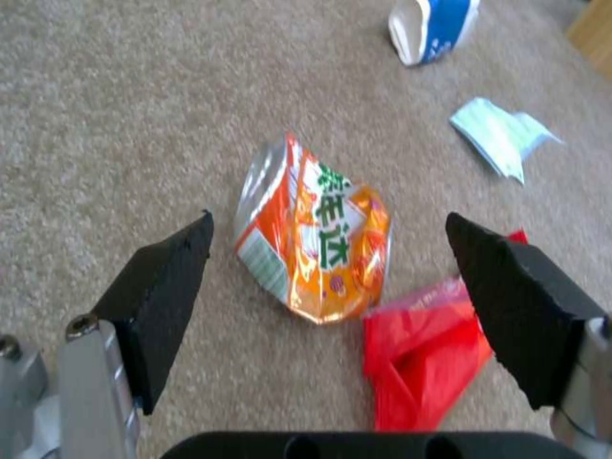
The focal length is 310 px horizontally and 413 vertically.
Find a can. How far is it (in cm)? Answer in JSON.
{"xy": [313, 248], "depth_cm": 21.0}
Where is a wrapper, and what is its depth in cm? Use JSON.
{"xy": [420, 356], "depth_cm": 19.7}
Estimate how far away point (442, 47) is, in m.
0.425
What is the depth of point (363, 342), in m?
0.222
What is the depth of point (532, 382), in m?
0.084
